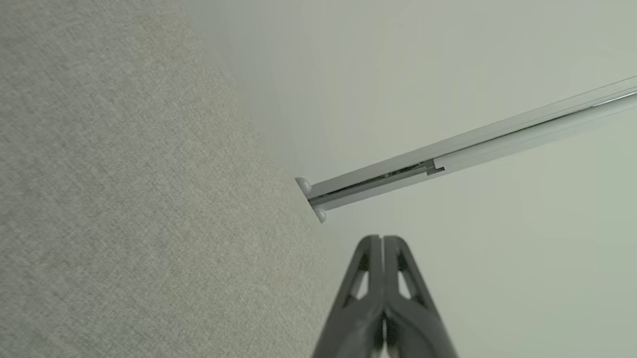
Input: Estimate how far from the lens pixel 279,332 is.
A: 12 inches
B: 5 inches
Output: A
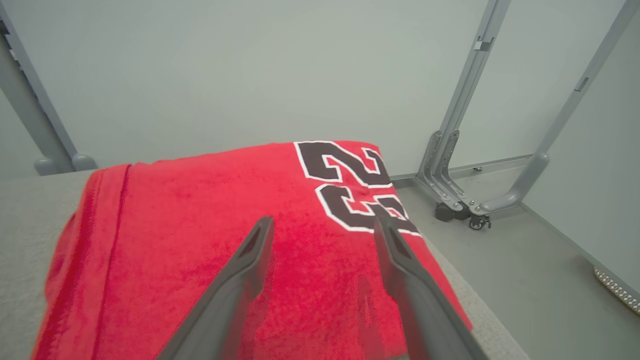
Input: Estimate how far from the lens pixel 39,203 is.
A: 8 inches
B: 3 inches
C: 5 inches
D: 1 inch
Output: A
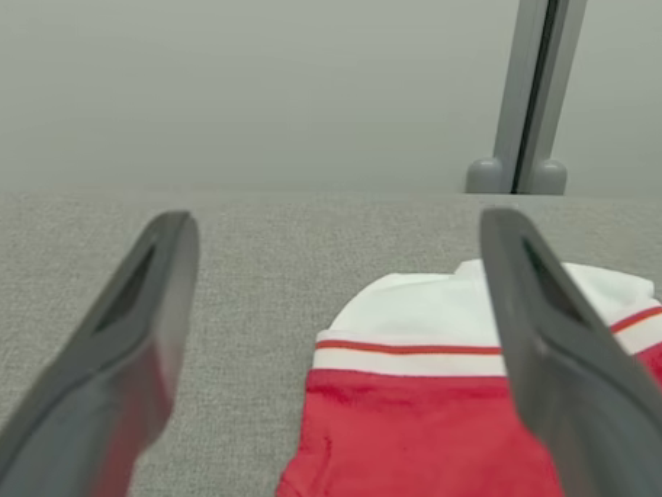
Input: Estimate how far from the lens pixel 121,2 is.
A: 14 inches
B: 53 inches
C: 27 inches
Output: C
